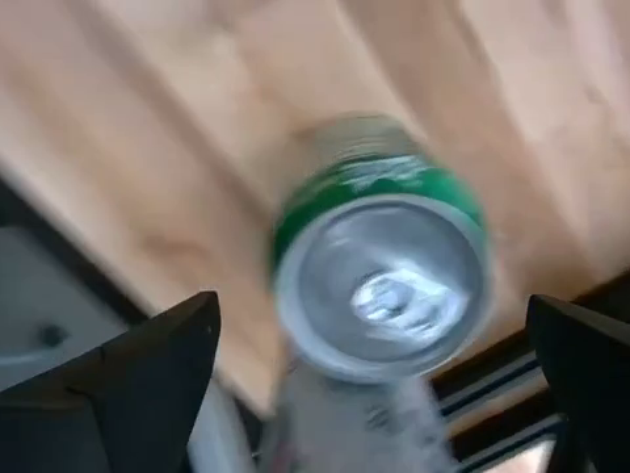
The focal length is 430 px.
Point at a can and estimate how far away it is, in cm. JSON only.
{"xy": [381, 264], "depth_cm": 10.4}
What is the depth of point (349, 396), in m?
0.11
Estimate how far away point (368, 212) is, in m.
0.10
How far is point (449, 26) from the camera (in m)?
0.19
